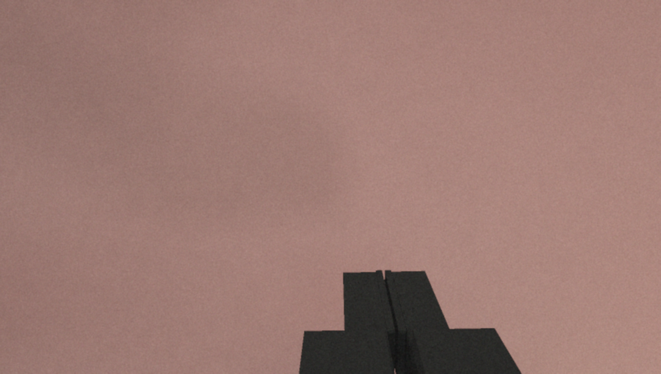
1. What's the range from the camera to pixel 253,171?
0.209 m
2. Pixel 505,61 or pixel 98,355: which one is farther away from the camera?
pixel 505,61
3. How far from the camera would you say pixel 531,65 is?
0.224 m
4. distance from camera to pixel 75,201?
0.205 m
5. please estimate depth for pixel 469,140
0.215 m
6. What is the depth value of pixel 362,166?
0.211 m
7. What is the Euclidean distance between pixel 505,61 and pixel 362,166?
0.112 m
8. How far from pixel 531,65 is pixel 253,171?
0.183 m
